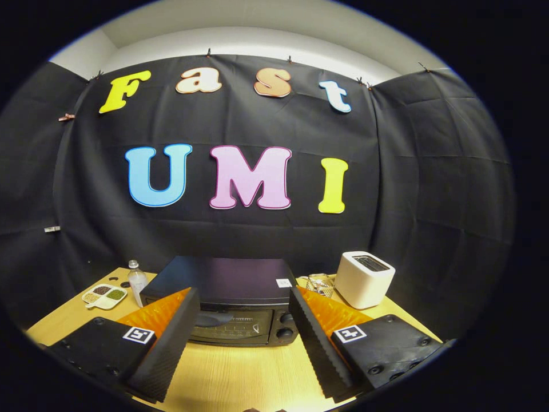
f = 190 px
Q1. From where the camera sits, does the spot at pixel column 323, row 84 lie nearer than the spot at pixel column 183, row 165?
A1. no

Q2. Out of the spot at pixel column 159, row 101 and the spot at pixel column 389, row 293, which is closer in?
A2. the spot at pixel column 159, row 101

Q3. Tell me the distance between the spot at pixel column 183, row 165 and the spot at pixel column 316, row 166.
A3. 24.9 inches

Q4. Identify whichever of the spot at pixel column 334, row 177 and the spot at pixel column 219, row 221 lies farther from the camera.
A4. the spot at pixel column 334, row 177

